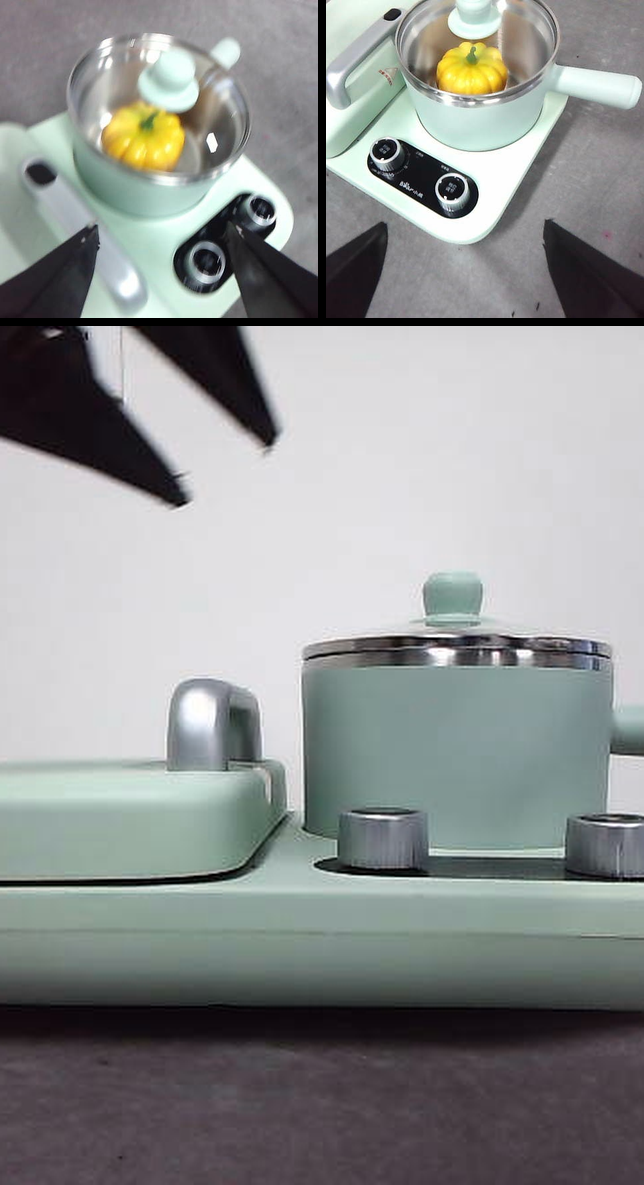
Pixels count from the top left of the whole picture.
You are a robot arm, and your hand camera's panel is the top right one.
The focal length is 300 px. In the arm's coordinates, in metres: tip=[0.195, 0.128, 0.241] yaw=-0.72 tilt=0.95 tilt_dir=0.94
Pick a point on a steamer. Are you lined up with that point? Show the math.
Steamer: pixel (479, 123)
Going straight down, the gripper lands at: (490, 306)
Gap right in the image ≈ 0.000 m
Gap up in the image ≈ 0.141 m
Image right, in the arm's axes = (cos(yaw), sin(yaw)) = (cos(-0.72), sin(-0.72)) = (0.752, -0.659)
Image up, in the arm's axes = (-sin(yaw), cos(yaw)) = (0.659, 0.752)
Move = gap right · image right + gap up · image up = 0.000 · (0.752, -0.659) + 0.141 · (0.659, 0.752) = (0.093, 0.106) m
New position = tip + move = (0.195, 0.128) + (0.093, 0.106) = (0.288, 0.234) m
Length of the move = √(0.093² + 0.106²) = 0.141 m
Lined up (within 0.02 m)? 0.141 ≥ 0.02, so no
